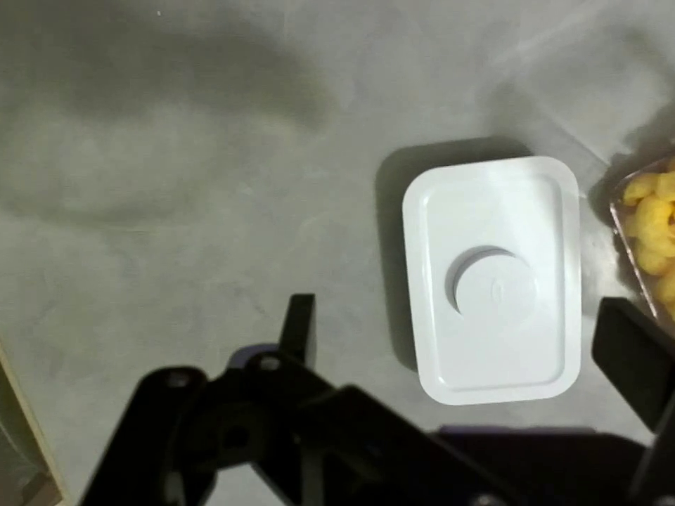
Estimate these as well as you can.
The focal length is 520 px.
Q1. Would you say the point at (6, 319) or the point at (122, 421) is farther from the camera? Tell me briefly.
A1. The point at (6, 319) sits farther back.

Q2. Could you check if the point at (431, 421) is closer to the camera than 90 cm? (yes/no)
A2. yes

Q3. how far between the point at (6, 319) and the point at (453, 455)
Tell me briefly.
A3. Roughly 42.2 cm.

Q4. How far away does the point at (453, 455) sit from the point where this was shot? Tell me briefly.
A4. 7.7 cm.

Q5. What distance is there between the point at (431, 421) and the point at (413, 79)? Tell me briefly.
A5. Close to 24.7 cm.

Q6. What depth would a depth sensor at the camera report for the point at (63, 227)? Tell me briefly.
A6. 37.9 cm or so.

